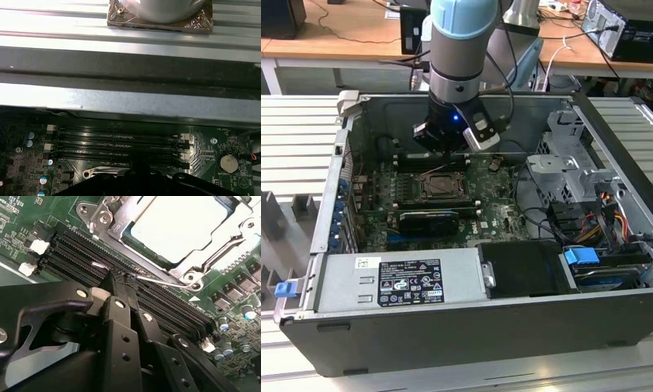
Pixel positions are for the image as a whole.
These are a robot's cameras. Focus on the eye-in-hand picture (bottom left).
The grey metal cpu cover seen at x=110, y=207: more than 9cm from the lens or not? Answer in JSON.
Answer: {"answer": true}
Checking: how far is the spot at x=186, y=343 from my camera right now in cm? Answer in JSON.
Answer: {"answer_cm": 12}
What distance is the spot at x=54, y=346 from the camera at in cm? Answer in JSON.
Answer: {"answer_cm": 10}
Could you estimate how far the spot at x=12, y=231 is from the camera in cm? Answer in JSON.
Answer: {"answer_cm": 16}
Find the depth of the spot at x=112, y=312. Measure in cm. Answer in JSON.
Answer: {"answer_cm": 11}
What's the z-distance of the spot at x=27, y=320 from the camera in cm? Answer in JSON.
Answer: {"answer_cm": 8}
